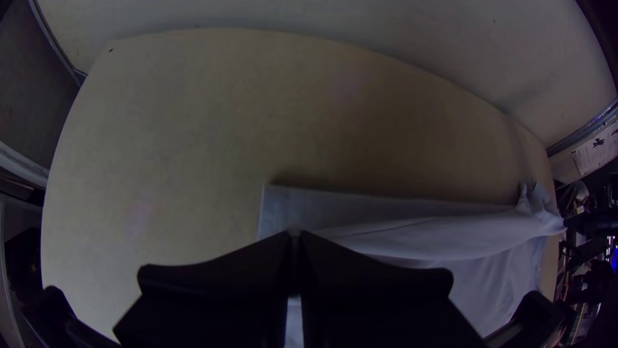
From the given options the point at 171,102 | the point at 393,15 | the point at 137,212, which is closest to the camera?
the point at 137,212

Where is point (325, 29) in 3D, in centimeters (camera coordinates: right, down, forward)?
(4.4, -21.2, 26.8)

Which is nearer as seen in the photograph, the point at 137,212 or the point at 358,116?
the point at 137,212

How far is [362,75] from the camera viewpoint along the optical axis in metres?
0.25

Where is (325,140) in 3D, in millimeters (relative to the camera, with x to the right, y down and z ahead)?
(29, -35, 214)

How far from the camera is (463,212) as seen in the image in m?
0.22

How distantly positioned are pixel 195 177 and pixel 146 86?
13.5 centimetres

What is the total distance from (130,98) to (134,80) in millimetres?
28

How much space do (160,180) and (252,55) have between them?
17.3cm

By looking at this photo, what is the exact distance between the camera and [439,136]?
252 millimetres

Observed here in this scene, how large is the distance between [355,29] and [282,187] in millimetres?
253

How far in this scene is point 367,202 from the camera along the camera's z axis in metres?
0.20

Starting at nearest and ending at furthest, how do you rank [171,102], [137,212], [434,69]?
[137,212]
[171,102]
[434,69]

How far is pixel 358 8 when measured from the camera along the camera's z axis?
0.745ft

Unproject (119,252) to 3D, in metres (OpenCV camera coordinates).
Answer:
(-0.160, 0.070, 0.146)

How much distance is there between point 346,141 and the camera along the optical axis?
21.8cm

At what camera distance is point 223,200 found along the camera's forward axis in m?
0.18

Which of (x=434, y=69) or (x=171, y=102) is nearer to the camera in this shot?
(x=171, y=102)

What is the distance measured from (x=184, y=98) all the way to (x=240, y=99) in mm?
61

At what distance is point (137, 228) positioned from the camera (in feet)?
0.52

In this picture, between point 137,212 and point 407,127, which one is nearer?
point 137,212

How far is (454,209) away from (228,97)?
286 mm

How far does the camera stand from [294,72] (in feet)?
0.77
